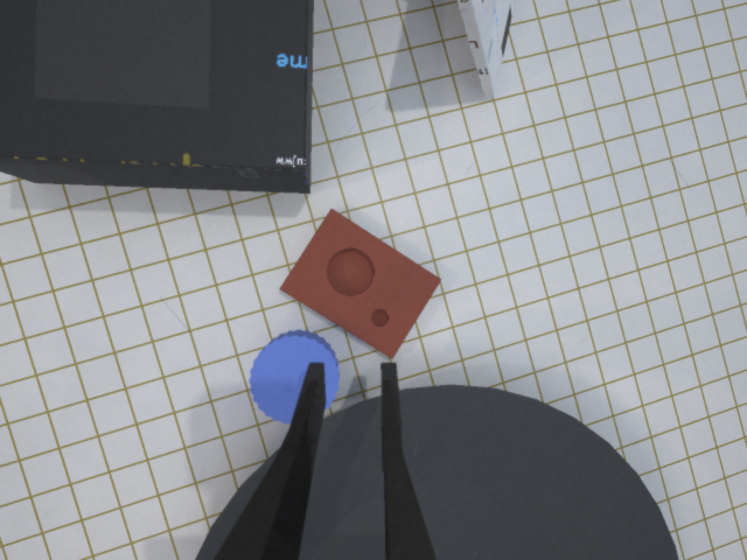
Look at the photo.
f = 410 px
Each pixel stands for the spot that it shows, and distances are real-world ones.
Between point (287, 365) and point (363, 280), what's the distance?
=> Approximately 5.9 cm
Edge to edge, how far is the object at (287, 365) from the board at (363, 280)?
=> Approximately 1.0 cm
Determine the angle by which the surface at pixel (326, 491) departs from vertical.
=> Approximately 72°
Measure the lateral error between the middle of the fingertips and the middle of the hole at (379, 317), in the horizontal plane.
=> Approximately 2.8 cm
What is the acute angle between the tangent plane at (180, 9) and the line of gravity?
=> Approximately 90°
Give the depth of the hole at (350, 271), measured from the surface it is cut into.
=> Approximately 0.6 cm
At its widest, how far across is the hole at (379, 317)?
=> Approximately 0.9 cm
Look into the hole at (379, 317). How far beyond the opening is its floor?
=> Approximately 0.4 cm
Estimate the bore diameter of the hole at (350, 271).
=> Approximately 2.5 cm
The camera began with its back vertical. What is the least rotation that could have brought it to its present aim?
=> Approximately 84°
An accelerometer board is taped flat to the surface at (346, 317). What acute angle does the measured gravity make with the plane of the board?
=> Approximately 90°
